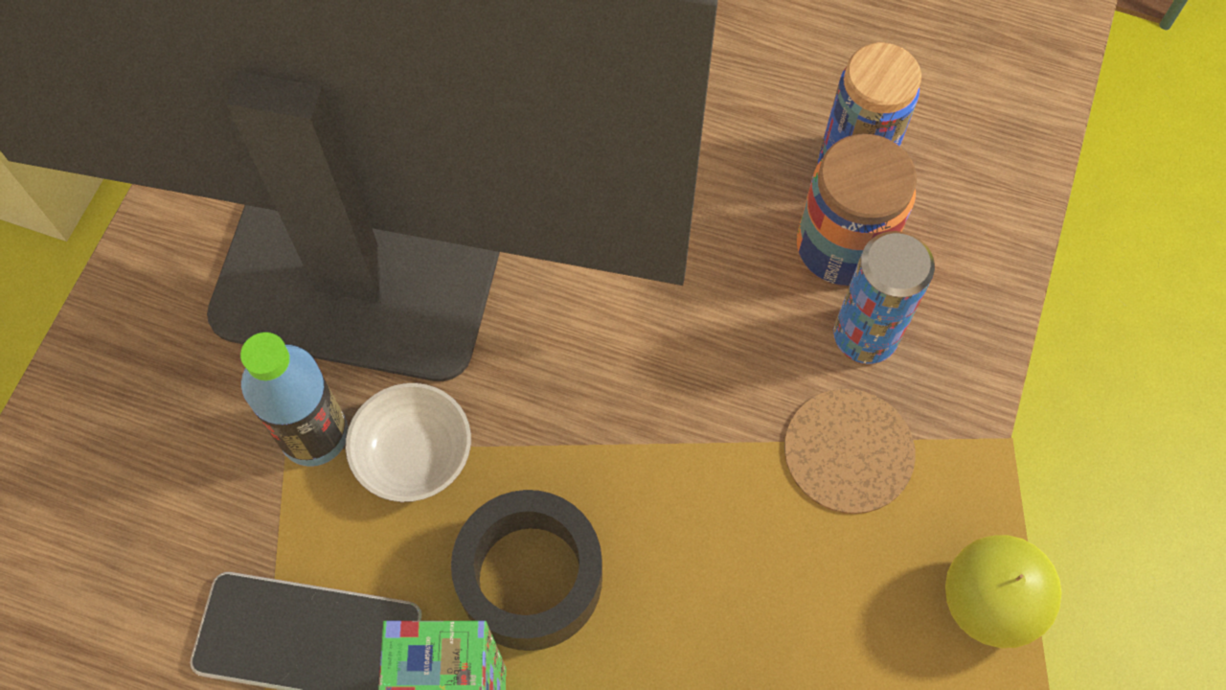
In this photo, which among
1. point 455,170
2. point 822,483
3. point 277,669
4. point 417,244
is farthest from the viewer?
point 417,244

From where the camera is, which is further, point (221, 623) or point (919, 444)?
point (919, 444)

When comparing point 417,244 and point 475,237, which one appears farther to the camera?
point 417,244

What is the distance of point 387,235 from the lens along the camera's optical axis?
108.3 cm

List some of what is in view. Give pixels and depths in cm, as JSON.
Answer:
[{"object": "bowl", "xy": [408, 442], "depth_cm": 101.7}, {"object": "jar", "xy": [874, 95], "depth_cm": 98.5}]

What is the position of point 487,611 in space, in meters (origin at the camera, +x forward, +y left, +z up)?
(0.921, 0.089, -0.189)

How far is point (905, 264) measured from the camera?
3.065ft

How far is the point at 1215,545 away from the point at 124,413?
4.657 feet

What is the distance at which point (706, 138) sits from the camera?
3.715 ft

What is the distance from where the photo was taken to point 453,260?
3.523 ft

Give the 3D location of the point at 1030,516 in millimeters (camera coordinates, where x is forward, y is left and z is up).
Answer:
(1771, -568, -233)

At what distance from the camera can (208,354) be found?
105.1 centimetres

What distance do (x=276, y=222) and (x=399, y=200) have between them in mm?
191

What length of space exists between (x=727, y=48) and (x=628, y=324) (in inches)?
11.28

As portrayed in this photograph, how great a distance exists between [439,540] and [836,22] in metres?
0.59

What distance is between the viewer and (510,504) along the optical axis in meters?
0.95

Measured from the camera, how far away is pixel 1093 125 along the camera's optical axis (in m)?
2.02

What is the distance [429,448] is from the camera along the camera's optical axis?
101.5cm
